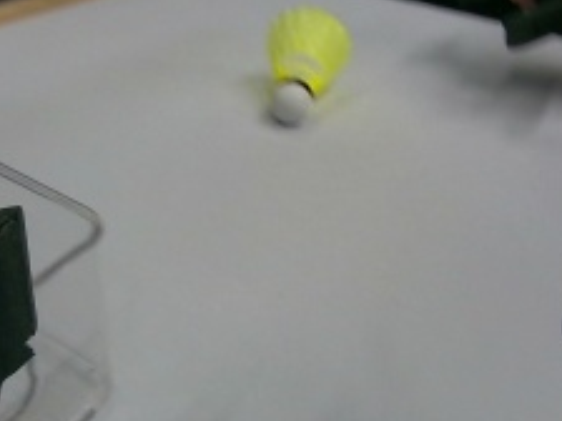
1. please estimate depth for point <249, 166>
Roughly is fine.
33 centimeters.
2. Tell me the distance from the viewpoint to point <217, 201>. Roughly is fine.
30 centimeters.
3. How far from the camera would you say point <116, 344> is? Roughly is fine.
21 centimeters.
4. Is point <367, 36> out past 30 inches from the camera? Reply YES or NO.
NO.
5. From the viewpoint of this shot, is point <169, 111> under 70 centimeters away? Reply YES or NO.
YES.
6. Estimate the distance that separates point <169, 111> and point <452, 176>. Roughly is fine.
19 centimeters.
